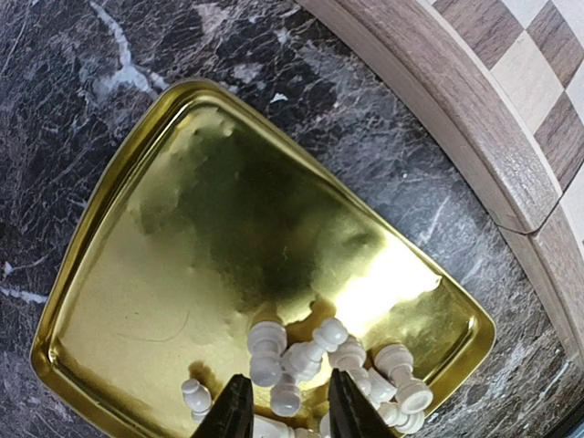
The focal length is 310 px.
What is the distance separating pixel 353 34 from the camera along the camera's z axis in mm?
93

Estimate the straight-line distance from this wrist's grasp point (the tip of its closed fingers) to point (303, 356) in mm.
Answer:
20

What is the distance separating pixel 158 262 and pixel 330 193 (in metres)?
0.073

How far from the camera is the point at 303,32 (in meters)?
0.105

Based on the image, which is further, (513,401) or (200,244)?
(513,401)

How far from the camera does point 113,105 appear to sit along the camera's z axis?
0.109m

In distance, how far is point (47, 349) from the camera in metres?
0.127

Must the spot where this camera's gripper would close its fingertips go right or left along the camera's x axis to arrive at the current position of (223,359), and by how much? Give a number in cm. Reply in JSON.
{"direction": "left", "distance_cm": 2.9}

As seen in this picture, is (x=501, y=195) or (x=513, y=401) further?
(x=513, y=401)

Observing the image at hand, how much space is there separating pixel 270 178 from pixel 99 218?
7.1 centimetres

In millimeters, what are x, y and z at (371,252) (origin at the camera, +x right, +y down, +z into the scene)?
(34, 12, 118)

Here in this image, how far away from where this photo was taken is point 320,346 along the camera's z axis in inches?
4.35

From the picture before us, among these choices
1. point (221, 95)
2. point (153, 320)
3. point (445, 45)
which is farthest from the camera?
point (153, 320)

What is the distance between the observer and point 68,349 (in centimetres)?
12.9

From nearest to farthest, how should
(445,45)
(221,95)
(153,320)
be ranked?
(445,45) → (221,95) → (153,320)

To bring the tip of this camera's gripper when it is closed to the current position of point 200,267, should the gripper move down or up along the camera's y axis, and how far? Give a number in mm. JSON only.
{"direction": "up", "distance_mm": 35}

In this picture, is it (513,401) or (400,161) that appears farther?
(513,401)

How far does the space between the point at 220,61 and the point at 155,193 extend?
56 millimetres

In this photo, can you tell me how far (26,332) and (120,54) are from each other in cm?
15.8

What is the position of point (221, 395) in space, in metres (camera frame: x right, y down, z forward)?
(-0.018, 0.049, 0.077)

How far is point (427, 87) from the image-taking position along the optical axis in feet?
0.283

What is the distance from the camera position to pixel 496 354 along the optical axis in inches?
5.24

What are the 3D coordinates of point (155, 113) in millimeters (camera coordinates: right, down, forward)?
(-44, -37, 98)

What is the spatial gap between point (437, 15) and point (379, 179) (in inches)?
2.56

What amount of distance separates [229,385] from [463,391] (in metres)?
0.137

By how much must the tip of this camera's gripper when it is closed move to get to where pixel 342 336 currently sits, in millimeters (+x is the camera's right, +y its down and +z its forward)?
(19, -11, 17)

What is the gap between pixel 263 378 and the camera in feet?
0.320
